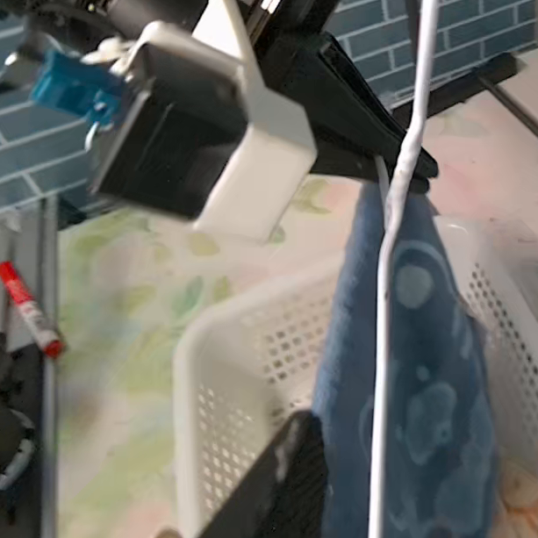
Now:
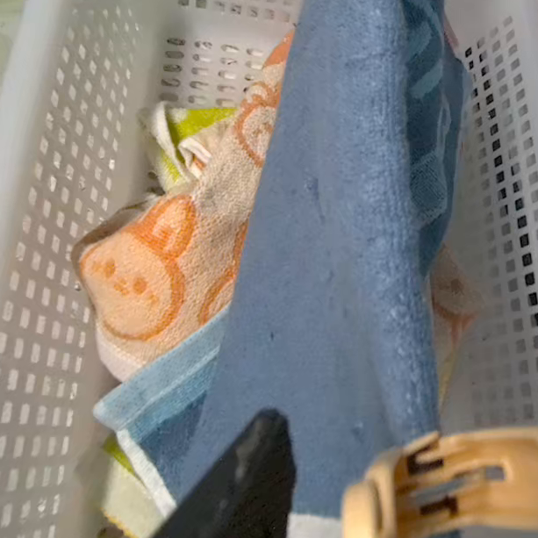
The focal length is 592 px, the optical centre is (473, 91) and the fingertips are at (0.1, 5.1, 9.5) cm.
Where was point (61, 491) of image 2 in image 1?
out of view
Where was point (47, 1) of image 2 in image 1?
[185, 444]
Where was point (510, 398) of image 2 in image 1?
out of view
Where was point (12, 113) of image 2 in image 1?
[188, 529]
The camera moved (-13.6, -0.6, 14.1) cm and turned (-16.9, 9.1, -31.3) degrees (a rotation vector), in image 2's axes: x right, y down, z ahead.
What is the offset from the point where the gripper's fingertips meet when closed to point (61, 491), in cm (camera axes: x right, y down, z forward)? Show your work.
In image 1: out of view, so can't triangulate
Estimated depth ~ 25.5 cm
Right of the camera ~ -17.9 cm
Down from the camera ~ 16.1 cm
From the fingertips = (right, down, depth) - fingertips = (-17.9, 16.1, 25.5) - (0.1, 5.1, 9.5) = (-18.0, 11.0, 16.0) cm
Between the fingers? no
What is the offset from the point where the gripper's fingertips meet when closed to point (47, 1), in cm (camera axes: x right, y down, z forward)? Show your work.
In image 1: (185, 444)
Lens distortion: small, but non-square pixels can throw off triangulation
Estimated depth ~ 26.2 cm
Right of the camera ~ -18.9 cm
Down from the camera ~ -3.7 cm
From the fingertips = (right, down, depth) - fingertips = (-18.9, -3.7, 26.2) - (0.1, 5.1, 9.5) = (-19.0, -8.8, 16.7) cm
Between the fingers? no
